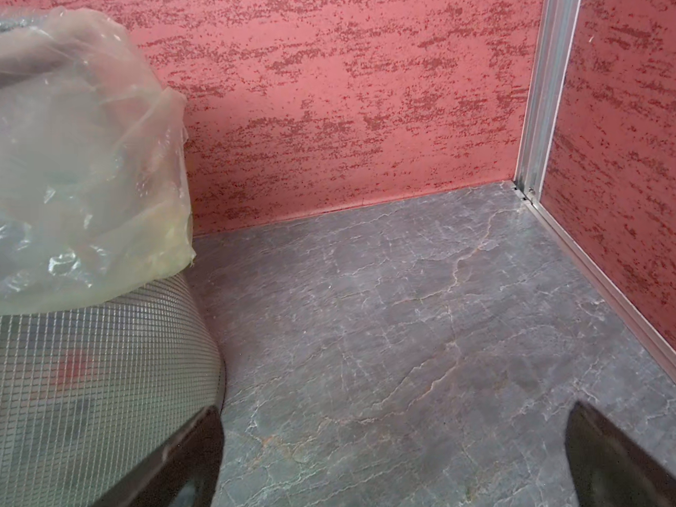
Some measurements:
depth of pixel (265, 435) approximately 32.4 cm
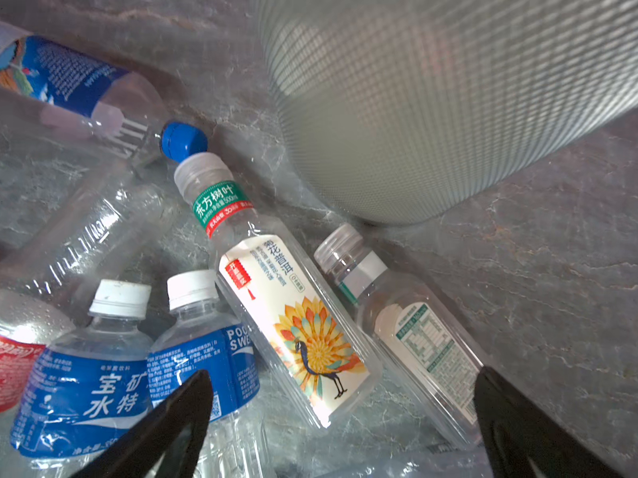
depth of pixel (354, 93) approximately 11.0 cm
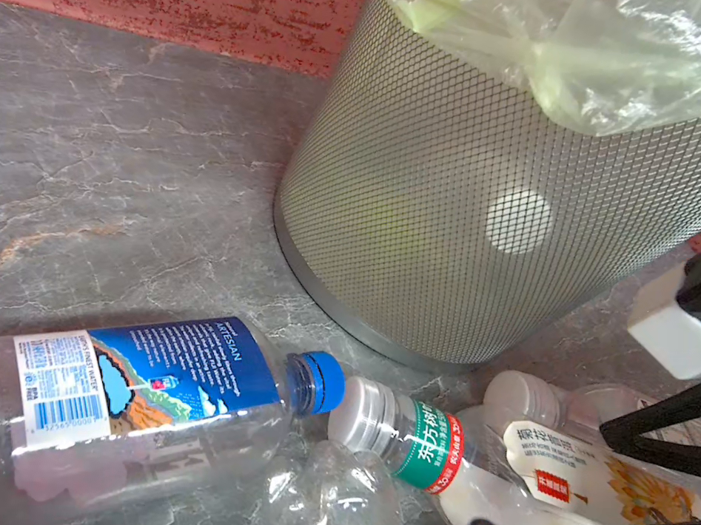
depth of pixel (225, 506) approximately 24.1 cm
